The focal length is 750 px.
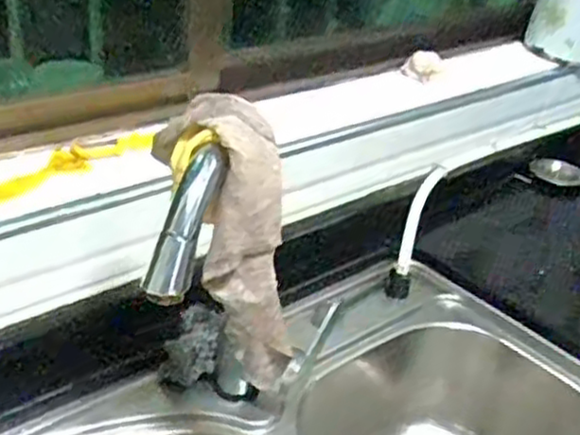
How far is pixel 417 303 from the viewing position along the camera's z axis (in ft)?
2.992

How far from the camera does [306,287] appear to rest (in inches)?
34.56

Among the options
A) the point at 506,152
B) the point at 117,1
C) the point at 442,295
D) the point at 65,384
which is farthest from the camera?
the point at 506,152

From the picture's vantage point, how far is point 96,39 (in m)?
0.848

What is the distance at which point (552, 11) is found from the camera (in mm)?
1133

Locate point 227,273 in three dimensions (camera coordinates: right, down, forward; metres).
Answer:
(-0.044, 0.040, 0.529)

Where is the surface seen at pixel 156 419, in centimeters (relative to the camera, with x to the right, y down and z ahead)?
(-12.7, 19.2, 71.2)

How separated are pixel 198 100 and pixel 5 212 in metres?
0.254

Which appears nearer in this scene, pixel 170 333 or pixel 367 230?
pixel 170 333

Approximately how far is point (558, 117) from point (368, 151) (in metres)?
0.378

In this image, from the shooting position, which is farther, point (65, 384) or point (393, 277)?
point (393, 277)

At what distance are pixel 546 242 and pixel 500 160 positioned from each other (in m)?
0.139

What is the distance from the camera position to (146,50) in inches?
32.68

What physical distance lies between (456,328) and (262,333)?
385 millimetres

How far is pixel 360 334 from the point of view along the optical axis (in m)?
0.871

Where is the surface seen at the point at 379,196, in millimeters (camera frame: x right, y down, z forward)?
(116, -28, 979)

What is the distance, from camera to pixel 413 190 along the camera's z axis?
1.010m

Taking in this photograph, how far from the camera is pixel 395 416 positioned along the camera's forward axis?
38.16 inches

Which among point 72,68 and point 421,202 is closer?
point 72,68

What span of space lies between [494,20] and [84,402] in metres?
1.019

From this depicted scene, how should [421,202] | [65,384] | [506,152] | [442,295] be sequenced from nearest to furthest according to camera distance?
1. [65,384]
2. [442,295]
3. [421,202]
4. [506,152]

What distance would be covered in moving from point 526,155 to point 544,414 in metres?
0.403

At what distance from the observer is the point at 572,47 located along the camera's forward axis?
3.747ft
